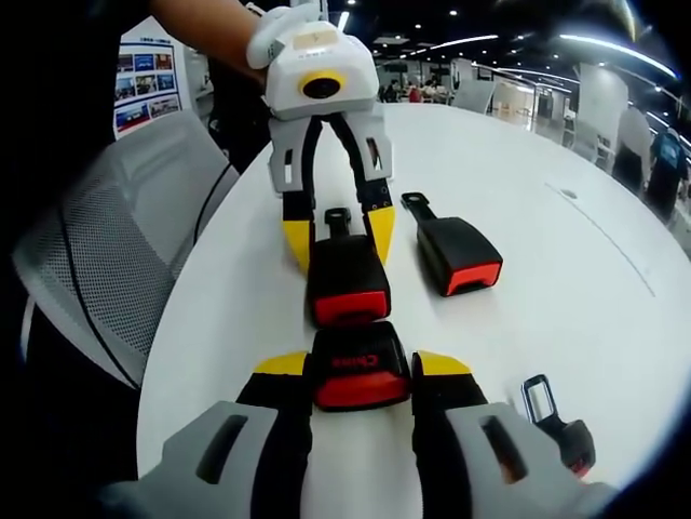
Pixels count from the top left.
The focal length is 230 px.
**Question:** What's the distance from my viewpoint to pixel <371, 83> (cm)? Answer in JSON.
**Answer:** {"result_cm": 11.4}

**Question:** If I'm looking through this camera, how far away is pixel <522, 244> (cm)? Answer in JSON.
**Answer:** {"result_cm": 19.5}

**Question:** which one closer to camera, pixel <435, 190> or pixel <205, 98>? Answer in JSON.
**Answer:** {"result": "pixel <435, 190>"}

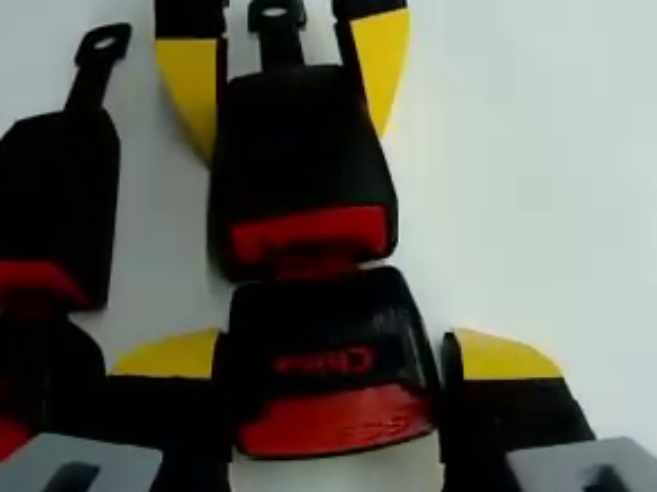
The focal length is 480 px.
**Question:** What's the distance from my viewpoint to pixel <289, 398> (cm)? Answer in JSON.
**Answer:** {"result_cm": 10.6}

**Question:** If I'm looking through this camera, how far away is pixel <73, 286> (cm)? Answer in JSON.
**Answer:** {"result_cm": 12.8}

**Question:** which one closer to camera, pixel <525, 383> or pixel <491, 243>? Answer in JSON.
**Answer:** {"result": "pixel <525, 383>"}

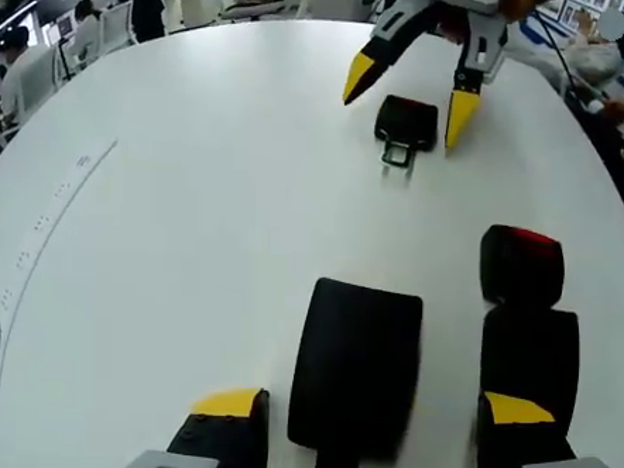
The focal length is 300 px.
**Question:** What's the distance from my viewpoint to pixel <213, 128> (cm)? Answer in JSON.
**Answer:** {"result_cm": 26.1}

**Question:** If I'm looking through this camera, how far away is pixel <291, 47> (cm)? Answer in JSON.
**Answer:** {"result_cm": 39.9}

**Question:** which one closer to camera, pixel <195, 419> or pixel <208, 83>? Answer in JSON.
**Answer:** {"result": "pixel <195, 419>"}

